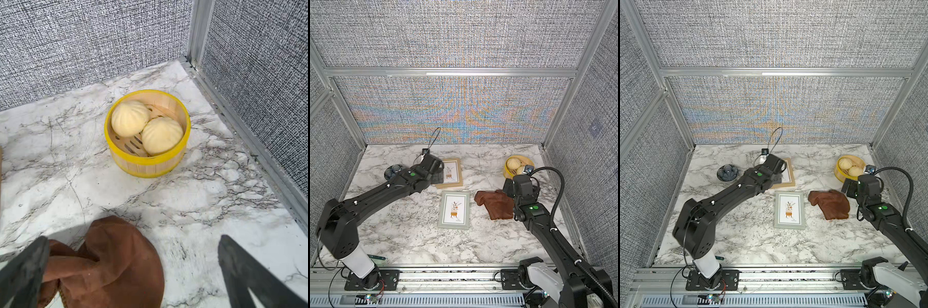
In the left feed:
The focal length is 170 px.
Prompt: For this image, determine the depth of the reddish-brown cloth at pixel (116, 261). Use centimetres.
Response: 22.8

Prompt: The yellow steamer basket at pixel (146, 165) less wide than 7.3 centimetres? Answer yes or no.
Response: no

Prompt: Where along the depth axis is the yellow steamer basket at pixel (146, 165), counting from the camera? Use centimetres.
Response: 29.3

